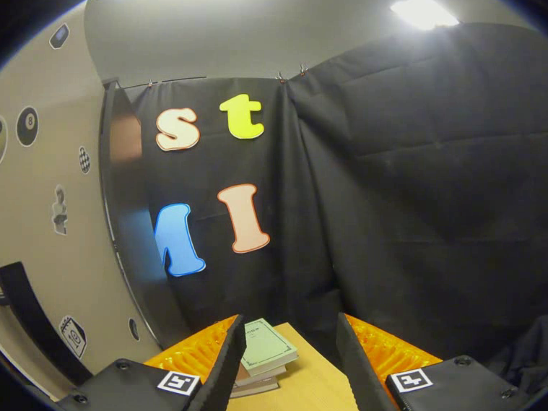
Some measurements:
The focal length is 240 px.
In this picture, how far from the camera is the surface at [298, 133]?
a. 1.030 meters b. 1.609 meters
a. 1.030 meters
Tell me how far it is between the surface at [357, 292] and the surface at [268, 127].
a. 0.915 meters b. 1.441 meters
a. 0.915 meters
Give me the depth of the surface at [328, 381].
a. 0.317 meters b. 0.636 meters c. 0.223 meters d. 0.449 meters
d. 0.449 meters
I need to know which of the surface at [268, 127] and the surface at [255, 282] is farther from the camera.
a. the surface at [255, 282] b. the surface at [268, 127]
b. the surface at [268, 127]
How far does the camera sit from the surface at [276, 190]?
a. 1.016 meters b. 2.147 meters c. 9.576 meters d. 4.534 meters
a. 1.016 meters
Distance of the surface at [357, 292] from the lens?
a. 0.747 meters b. 1.287 meters c. 2.218 meters
a. 0.747 meters
